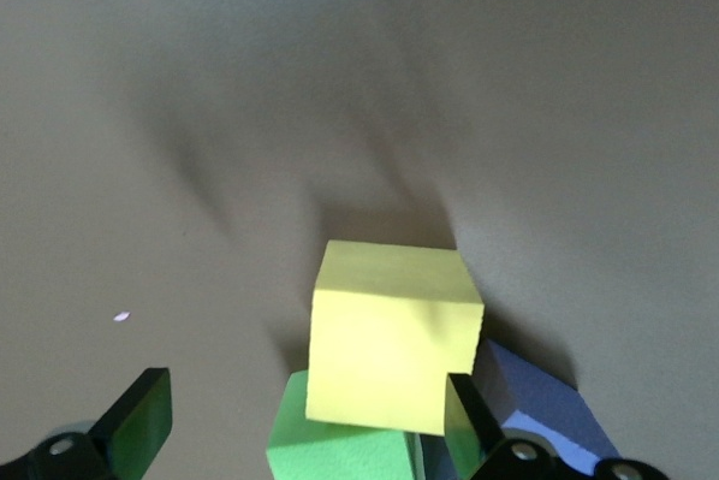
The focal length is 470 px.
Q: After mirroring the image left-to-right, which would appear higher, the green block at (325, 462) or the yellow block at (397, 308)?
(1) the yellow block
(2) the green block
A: 1
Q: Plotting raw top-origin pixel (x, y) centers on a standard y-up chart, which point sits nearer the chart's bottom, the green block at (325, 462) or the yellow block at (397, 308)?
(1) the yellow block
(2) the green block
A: 1
